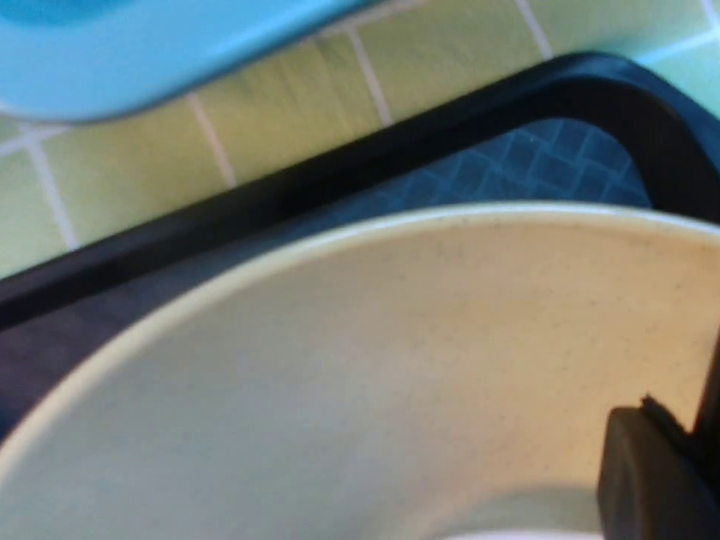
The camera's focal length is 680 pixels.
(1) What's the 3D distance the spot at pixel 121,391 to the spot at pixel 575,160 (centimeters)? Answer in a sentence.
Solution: The distance is about 13.4 cm.
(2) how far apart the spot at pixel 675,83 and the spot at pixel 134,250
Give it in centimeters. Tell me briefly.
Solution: Approximately 16.1 cm.
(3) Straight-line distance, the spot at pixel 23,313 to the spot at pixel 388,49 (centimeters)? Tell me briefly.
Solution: About 12.7 cm.
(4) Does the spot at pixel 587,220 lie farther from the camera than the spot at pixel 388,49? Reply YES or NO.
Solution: NO
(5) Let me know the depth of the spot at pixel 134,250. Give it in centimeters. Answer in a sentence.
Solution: The camera is 19.7 cm from the spot at pixel 134,250.
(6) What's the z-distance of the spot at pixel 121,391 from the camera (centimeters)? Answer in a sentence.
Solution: It's 12.4 cm away.
